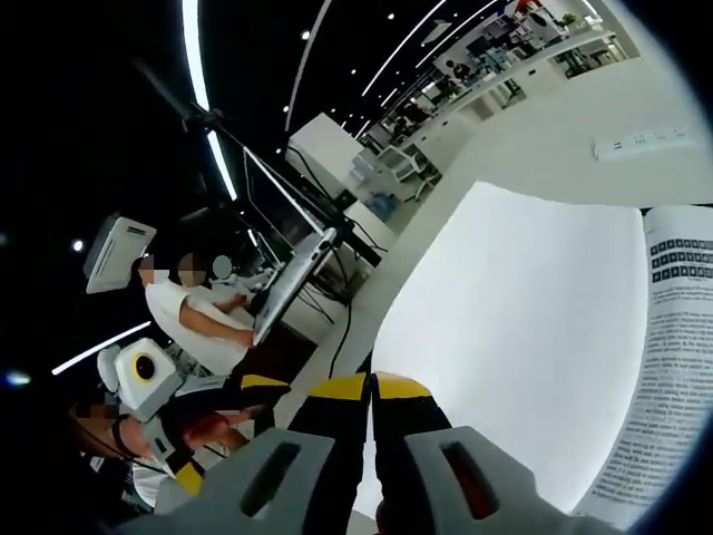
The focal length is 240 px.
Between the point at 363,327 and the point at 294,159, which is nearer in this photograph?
the point at 363,327

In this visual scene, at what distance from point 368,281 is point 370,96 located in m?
5.571

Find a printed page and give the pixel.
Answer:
[673,368]

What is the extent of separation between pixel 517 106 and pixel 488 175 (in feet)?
1.633

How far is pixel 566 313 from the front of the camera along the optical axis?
0.407ft

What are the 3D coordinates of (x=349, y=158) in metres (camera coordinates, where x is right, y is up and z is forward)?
(-0.312, 2.155, 4.077)

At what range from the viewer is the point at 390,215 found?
3780 mm

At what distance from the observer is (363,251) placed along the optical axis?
62.4cm

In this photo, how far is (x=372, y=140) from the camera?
4.586 m

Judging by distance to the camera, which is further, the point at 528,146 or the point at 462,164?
the point at 462,164

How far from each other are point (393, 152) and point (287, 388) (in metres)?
3.122

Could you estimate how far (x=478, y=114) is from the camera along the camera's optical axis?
1.986m

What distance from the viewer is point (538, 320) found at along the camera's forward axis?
14.3cm

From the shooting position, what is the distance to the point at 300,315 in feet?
5.831

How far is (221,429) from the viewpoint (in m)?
0.165

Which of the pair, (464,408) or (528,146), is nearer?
(464,408)

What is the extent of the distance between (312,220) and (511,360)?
15.02 inches

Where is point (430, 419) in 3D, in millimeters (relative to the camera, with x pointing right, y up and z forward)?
(23, -53, 71)
